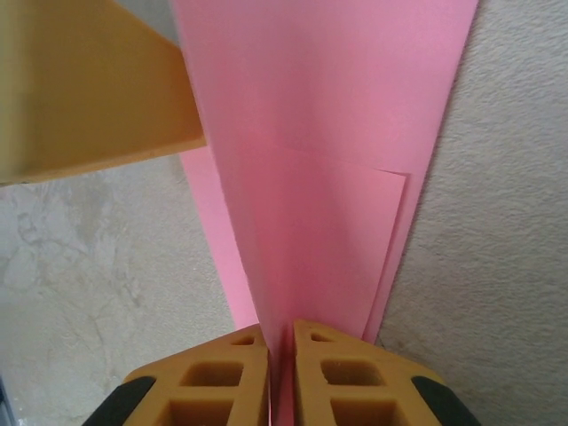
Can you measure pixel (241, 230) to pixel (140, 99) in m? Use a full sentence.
Pixel (241, 230) and pixel (140, 99) sit about 0.055 m from each other.

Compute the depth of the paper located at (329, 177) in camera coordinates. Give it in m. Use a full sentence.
Seen from the camera, the paper located at (329, 177) lies at a depth of 0.088 m.

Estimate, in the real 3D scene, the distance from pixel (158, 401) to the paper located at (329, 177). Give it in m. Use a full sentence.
Taking depth into account, pixel (158, 401) and the paper located at (329, 177) are 0.060 m apart.

